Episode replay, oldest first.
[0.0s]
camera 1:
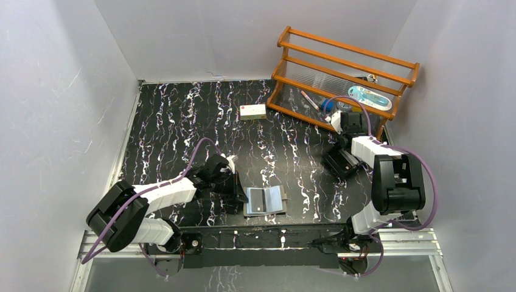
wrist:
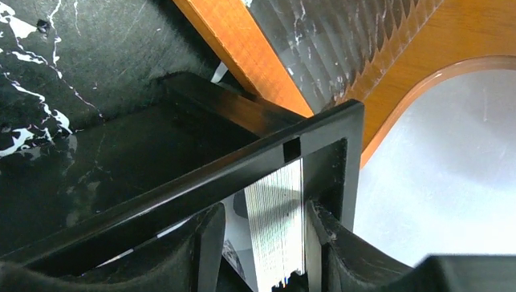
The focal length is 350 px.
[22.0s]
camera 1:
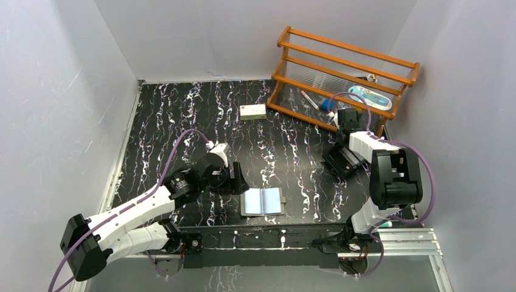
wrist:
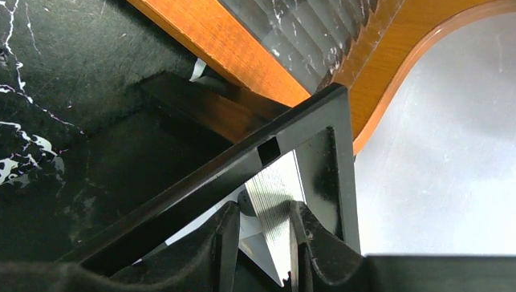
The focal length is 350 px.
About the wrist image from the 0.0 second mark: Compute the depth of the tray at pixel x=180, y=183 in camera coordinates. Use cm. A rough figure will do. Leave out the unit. 10
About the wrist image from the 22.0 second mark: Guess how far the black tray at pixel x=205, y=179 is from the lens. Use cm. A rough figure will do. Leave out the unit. 9
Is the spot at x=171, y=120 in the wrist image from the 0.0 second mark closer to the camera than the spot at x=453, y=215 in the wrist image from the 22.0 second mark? Yes.
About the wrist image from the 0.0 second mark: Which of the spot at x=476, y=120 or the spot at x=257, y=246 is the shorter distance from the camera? spot at x=257, y=246
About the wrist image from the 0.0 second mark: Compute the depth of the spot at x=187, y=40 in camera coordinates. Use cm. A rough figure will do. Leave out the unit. 15
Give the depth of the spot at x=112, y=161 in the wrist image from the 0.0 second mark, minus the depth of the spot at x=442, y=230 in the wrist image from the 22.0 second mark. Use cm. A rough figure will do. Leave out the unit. -13
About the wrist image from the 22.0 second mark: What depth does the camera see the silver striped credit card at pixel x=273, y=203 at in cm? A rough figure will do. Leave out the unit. 13
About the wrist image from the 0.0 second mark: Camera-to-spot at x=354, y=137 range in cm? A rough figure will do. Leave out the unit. 13
